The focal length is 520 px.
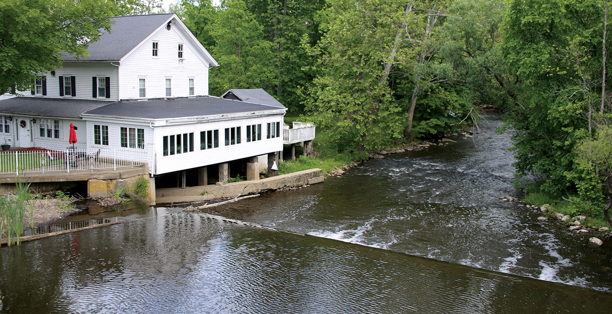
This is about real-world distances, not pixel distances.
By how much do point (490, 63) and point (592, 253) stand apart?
12.7 meters

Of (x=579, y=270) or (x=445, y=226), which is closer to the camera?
(x=579, y=270)

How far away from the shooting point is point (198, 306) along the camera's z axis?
50.4 feet

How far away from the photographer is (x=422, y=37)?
45625 millimetres

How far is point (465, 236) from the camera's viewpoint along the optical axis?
22.6 m

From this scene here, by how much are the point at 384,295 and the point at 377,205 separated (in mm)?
11073

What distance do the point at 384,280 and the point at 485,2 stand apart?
69.2 ft

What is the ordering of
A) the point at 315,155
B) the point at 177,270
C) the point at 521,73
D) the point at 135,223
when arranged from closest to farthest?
the point at 177,270 < the point at 135,223 < the point at 521,73 < the point at 315,155

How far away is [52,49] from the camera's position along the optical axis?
26.2 metres

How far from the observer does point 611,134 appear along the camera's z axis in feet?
70.3

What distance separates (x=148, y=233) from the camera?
21.2 m

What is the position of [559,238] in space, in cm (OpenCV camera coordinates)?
(1103, 353, 2242)

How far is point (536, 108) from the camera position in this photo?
27.8 meters

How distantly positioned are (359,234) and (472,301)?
6924 mm

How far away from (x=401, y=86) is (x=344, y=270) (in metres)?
32.1

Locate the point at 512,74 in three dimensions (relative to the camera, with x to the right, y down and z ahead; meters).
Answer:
(11.12, -4.46, 27.77)

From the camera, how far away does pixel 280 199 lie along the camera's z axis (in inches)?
1114

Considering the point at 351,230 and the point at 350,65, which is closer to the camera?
the point at 351,230

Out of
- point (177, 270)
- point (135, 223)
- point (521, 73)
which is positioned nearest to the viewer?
point (177, 270)

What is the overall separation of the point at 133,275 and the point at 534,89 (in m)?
21.6

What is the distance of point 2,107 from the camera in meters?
32.2

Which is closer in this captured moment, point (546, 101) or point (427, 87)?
point (546, 101)

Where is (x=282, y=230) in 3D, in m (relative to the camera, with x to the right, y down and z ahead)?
(-1.03, 3.24, 22.75)
